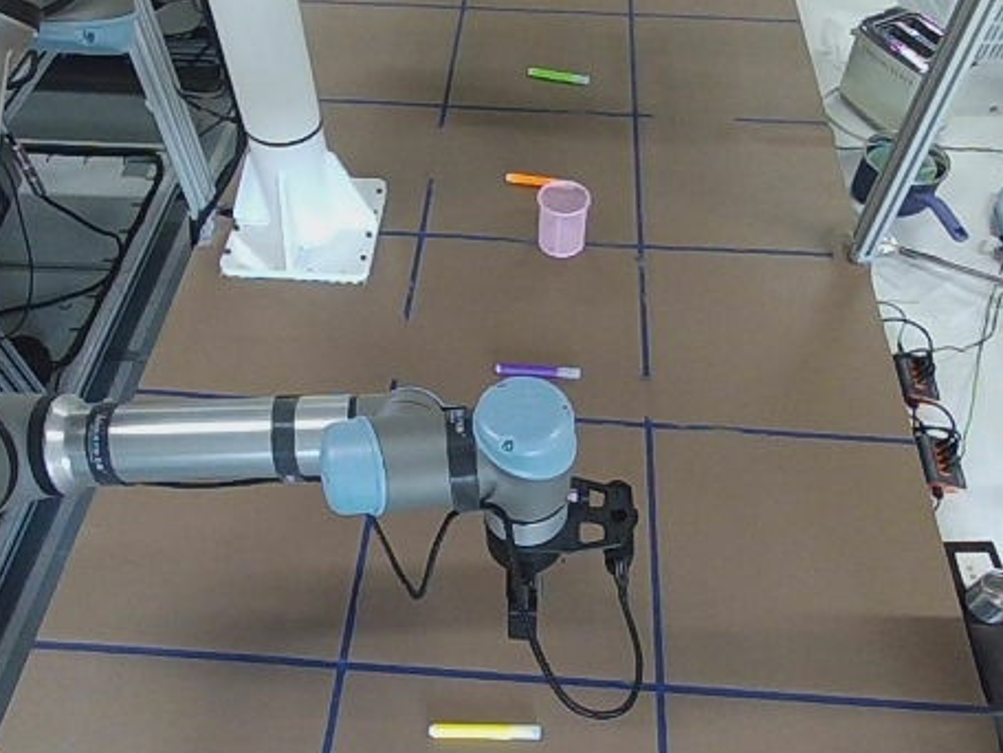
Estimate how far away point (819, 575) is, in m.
1.099
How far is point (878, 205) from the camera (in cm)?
135.0
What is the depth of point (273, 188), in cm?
134.5
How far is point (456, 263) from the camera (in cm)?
144.8
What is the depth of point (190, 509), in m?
1.153
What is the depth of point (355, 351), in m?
1.323
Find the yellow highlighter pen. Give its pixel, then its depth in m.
(502, 732), 0.971 m
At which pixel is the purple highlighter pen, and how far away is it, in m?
(564, 370), 1.294 m
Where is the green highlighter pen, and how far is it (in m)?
(544, 73), 1.778 m
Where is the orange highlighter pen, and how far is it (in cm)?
(511, 177), 157.2 cm
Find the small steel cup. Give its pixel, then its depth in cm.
(995, 597), 109.0 cm
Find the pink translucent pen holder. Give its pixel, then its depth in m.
(561, 214), 1.395 m
